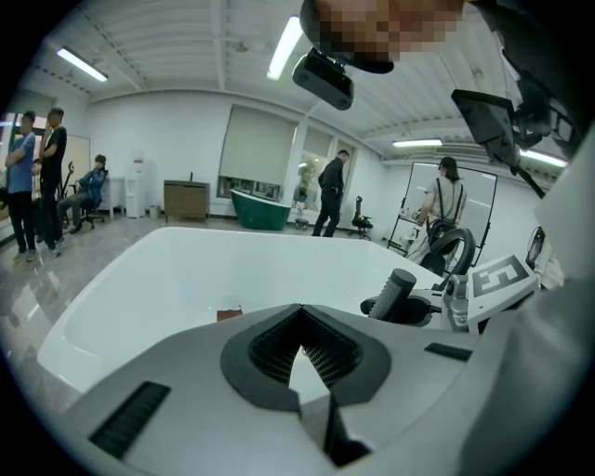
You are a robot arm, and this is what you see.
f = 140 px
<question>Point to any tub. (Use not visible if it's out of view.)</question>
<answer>(262, 213)</answer>
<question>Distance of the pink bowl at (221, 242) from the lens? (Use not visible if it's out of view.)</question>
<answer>not visible</answer>
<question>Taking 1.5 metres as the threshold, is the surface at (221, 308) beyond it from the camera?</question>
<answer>no</answer>
